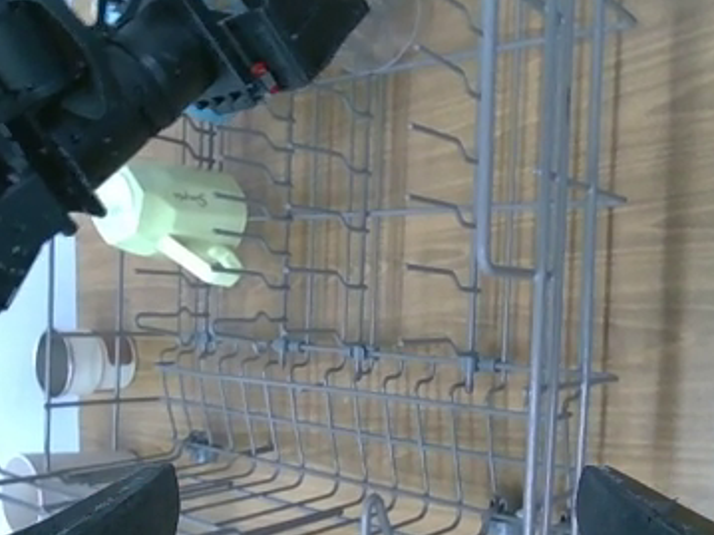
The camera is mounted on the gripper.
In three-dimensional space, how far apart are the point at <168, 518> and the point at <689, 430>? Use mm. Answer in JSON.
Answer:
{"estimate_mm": 420}
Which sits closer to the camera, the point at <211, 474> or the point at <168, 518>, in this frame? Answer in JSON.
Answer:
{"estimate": "point at <168, 518>"}
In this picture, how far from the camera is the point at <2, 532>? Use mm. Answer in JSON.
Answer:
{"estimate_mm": 912}
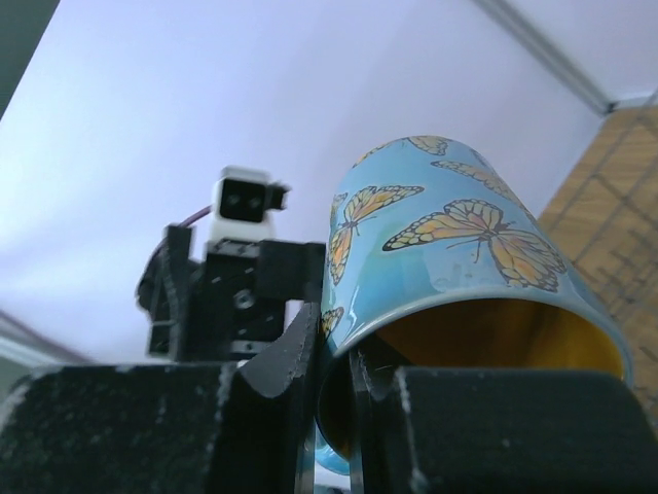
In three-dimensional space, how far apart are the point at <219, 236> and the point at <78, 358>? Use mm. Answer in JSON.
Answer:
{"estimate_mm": 652}
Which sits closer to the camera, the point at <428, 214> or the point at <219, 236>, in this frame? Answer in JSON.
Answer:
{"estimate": "point at <428, 214>"}
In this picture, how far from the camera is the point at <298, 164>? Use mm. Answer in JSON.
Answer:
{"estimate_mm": 768}
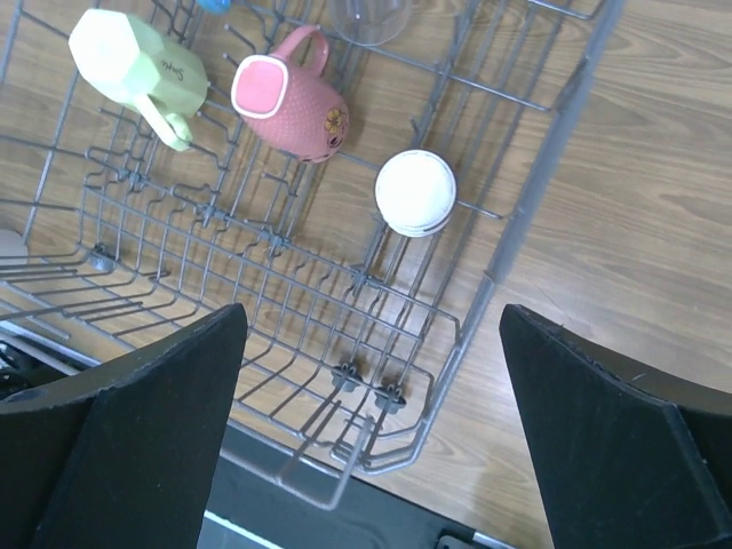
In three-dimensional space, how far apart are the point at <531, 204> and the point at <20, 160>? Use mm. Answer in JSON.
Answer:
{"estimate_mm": 659}
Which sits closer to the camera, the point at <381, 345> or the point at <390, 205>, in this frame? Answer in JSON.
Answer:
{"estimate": "point at <390, 205>"}
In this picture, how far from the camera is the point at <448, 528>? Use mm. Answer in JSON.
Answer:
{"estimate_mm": 501}
